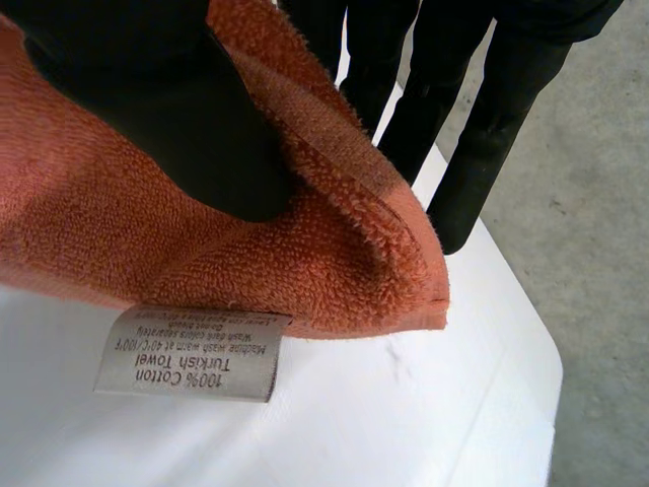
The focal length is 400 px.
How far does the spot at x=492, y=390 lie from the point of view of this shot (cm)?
The spot at x=492, y=390 sits about 45 centimetres away.
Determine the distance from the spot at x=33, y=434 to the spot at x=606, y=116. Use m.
Approximately 0.67 metres.
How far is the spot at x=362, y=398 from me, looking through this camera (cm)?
31 centimetres, roughly.
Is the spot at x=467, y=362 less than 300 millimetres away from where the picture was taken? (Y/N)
N.
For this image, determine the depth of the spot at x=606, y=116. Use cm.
It's about 53 centimetres away.
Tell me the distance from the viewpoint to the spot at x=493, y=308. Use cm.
I'd say 54 centimetres.
